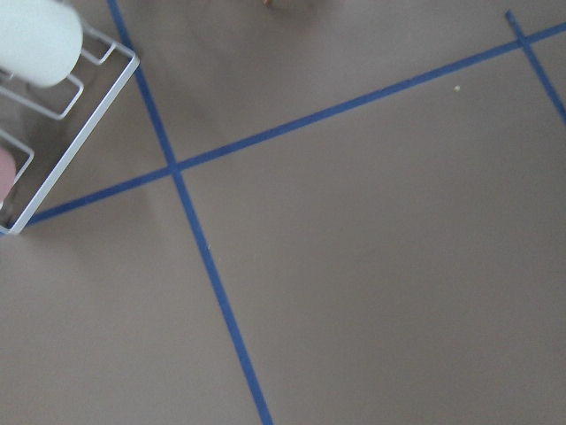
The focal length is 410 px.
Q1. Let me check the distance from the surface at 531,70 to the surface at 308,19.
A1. Around 24.3 cm

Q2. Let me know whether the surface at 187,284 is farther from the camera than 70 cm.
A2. No

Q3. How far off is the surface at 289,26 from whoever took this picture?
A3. Around 44.3 cm

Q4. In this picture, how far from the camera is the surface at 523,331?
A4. Around 39.6 cm

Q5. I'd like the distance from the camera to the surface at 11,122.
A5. Around 42.4 cm

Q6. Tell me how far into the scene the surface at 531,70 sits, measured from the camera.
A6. Around 43.5 cm

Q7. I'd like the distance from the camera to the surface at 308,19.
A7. Around 44.4 cm

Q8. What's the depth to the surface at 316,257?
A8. Around 40.7 cm

